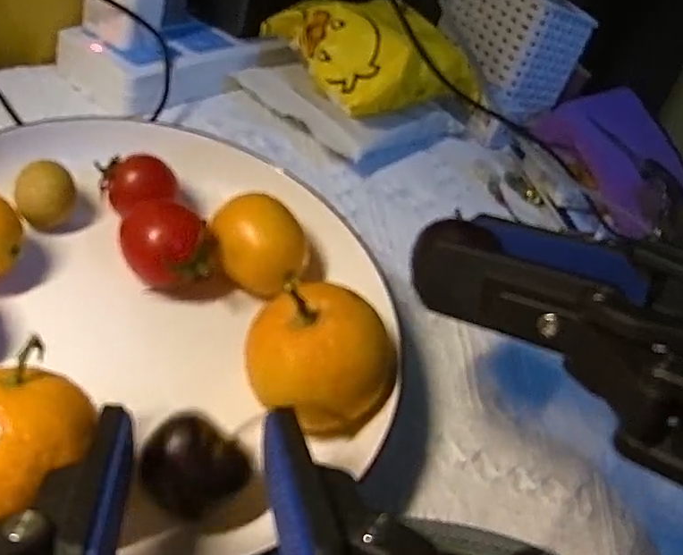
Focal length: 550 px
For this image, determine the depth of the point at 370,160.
The depth of the point at 370,160 is 29.4 cm.
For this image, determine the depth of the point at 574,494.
The depth of the point at 574,494 is 19.3 cm.
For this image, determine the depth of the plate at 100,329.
The depth of the plate at 100,329 is 15.7 cm.
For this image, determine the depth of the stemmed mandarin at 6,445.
The depth of the stemmed mandarin at 6,445 is 8.7 cm.
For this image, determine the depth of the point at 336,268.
The depth of the point at 336,268 is 19.5 cm.
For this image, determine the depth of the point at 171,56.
The depth of the point at 171,56 is 26.1 cm.
